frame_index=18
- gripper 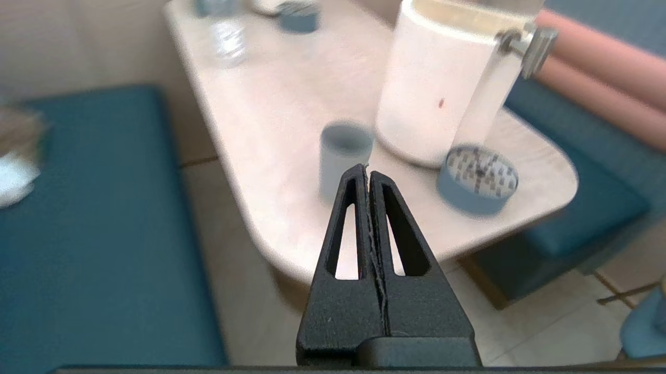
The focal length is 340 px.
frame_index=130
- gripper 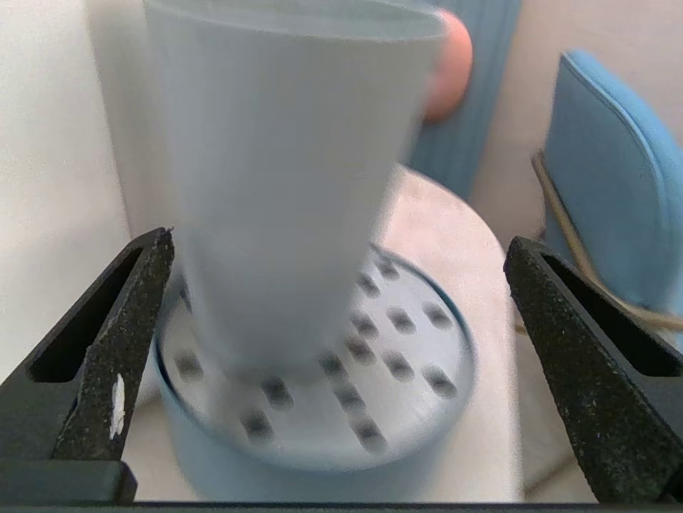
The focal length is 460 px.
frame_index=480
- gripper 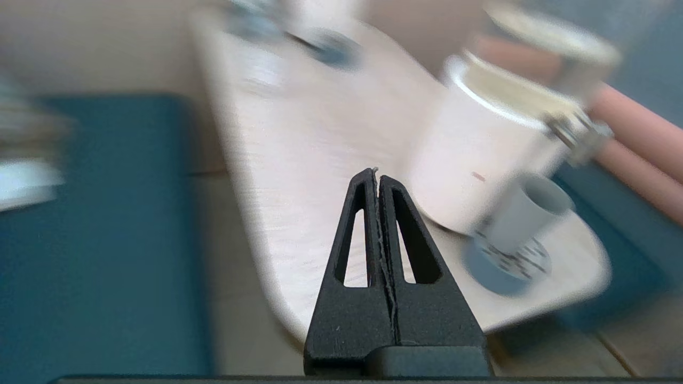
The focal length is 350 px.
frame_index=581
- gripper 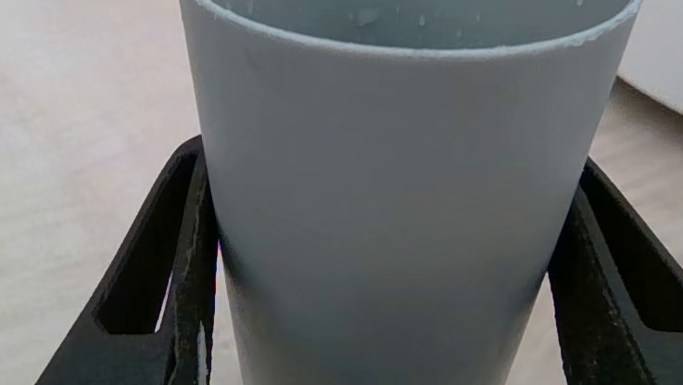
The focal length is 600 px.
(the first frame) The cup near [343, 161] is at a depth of 47 cm.
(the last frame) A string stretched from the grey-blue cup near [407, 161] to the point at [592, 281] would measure 4 cm.
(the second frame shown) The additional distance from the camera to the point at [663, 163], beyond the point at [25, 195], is 38 cm.
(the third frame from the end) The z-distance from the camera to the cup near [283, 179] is 12 cm.
